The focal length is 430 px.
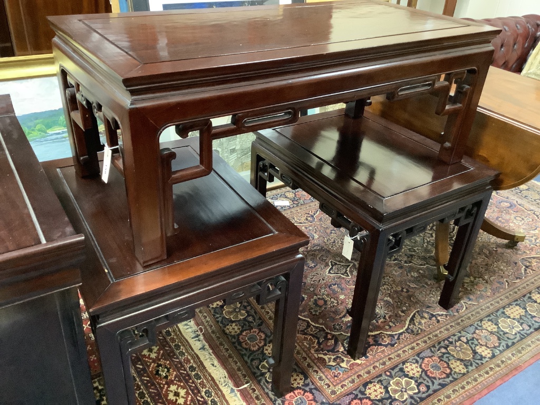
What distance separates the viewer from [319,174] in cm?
137

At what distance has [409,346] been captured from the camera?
1512 mm

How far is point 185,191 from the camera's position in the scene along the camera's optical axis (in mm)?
1230

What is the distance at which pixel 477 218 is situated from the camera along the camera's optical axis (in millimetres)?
1489

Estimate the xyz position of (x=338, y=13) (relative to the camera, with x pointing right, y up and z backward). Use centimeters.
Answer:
(22, 61, -139)

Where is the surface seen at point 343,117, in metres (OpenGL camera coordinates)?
(0.30, 0.35, -1.75)

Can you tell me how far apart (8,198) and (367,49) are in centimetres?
84

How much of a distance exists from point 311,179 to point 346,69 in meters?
0.46

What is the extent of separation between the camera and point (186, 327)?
154 centimetres

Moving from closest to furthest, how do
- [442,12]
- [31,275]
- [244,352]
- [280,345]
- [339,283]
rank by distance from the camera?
[31,275] → [280,345] → [244,352] → [339,283] → [442,12]

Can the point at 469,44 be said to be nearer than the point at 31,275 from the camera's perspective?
No

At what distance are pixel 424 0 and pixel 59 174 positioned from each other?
2850 millimetres

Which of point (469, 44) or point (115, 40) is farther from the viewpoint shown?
point (469, 44)

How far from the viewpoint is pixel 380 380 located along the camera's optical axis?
1387 mm

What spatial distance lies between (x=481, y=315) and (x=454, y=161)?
64 cm

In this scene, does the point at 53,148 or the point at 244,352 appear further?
the point at 53,148

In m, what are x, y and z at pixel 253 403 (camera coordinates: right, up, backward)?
(-0.05, -0.60, -1.29)

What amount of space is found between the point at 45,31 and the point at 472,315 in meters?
1.95

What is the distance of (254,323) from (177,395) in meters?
0.37

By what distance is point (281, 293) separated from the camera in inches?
44.0

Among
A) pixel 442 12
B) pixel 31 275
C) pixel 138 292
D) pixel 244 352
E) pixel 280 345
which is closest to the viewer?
pixel 31 275

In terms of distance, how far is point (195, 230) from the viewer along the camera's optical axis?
108 cm

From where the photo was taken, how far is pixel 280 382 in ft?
4.21
